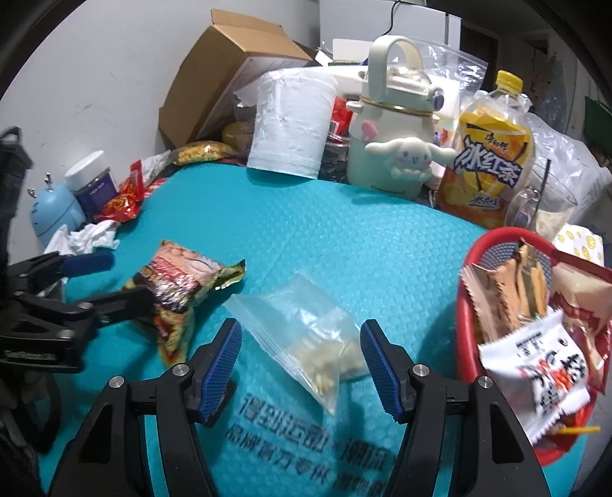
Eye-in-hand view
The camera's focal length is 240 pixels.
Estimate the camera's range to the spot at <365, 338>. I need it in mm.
109 millimeters.
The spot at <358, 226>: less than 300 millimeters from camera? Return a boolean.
True
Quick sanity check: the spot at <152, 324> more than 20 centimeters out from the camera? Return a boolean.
False
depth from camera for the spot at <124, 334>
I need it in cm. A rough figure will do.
15 centimeters.
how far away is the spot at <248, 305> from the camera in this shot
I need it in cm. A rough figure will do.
13 centimeters.
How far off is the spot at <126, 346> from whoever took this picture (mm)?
144 millimeters.
